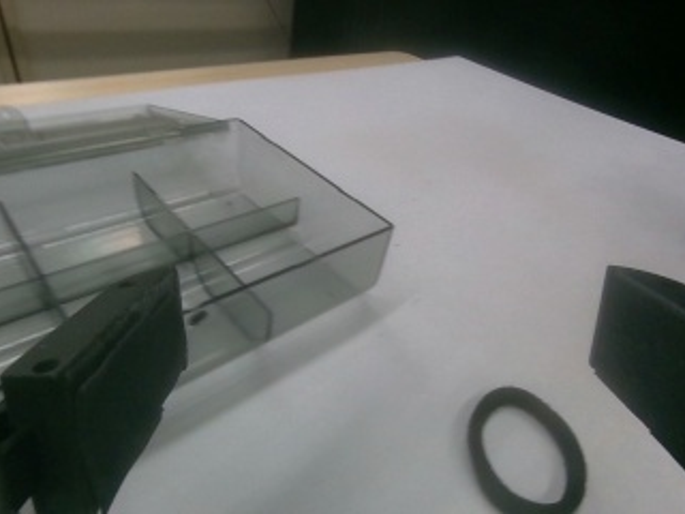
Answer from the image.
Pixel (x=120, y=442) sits 2.6 inches from the camera.
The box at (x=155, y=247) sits 7.7 inches from the camera.
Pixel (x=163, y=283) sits 3.3 inches from the camera.
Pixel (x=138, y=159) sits 9.2 inches from the camera.
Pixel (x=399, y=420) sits 6.9 inches from the camera.
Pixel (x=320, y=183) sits 8.8 inches from the camera.
